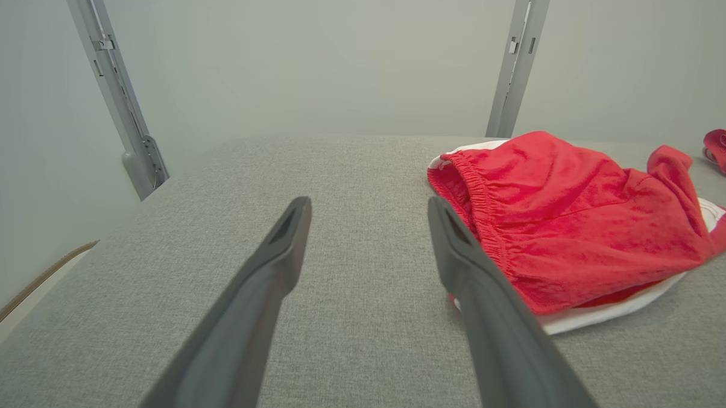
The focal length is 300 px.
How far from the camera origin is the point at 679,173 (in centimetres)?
24.9

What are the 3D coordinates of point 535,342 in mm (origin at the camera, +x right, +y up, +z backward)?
(35, -28, -61)

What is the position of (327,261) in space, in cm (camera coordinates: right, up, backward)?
(-3.1, -5.0, -25.9)

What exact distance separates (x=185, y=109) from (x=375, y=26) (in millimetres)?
562

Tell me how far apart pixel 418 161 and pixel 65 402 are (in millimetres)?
398

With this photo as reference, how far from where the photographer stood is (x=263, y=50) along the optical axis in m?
0.699

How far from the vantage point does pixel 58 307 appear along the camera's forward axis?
22.9cm

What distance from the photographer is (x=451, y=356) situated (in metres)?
0.200

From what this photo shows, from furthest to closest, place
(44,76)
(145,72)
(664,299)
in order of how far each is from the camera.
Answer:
(145,72) → (44,76) → (664,299)

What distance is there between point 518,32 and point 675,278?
654mm

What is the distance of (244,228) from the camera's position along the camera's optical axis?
29.4 centimetres

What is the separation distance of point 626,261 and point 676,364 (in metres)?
0.082

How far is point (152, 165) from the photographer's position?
0.853m

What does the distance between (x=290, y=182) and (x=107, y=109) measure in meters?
0.612

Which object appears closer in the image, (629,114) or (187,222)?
(187,222)

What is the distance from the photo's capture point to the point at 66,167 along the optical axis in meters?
0.549

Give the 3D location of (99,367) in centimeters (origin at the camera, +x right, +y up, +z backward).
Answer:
(-17.8, -11.1, -18.9)

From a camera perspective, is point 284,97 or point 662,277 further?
point 284,97

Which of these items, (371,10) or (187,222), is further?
(371,10)

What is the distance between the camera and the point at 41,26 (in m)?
0.474

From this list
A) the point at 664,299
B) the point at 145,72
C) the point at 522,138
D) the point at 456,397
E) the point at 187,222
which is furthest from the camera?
the point at 145,72

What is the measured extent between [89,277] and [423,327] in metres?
0.296

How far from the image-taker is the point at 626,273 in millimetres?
187
